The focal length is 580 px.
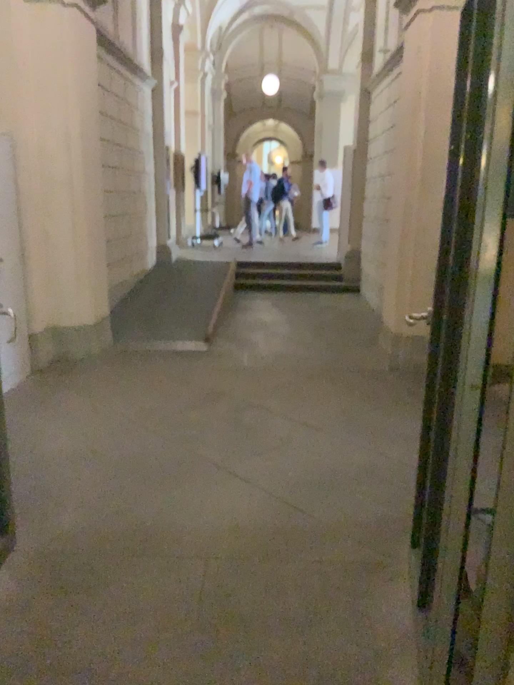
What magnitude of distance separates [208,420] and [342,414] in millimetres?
924

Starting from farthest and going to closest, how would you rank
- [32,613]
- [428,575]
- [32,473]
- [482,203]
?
[32,473]
[32,613]
[428,575]
[482,203]

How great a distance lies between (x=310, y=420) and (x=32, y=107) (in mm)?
3174

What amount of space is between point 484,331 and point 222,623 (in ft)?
4.52

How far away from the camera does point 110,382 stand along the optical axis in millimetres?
4562

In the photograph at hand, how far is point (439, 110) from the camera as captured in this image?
461 centimetres

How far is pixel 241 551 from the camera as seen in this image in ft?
8.02

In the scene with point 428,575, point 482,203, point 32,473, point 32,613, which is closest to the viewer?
point 482,203

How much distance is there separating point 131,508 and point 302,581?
0.93 meters

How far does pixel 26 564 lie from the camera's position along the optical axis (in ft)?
7.64

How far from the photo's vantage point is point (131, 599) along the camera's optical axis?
2141mm

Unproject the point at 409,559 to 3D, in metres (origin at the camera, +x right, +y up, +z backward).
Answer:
(0.63, -0.92, -2.36)

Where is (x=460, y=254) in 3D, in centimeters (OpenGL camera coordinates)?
(53, 21, -149)

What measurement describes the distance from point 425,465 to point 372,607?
0.57m

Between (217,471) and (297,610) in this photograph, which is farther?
(217,471)

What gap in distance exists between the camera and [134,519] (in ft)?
8.74

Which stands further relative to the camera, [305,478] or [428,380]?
[305,478]

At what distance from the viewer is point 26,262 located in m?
4.55

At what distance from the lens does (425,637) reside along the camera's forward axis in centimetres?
165

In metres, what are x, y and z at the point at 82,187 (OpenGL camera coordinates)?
(-1.50, 1.28, -4.99)

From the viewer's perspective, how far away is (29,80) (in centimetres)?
440

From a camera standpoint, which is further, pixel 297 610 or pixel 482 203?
pixel 297 610

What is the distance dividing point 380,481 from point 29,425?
2190mm
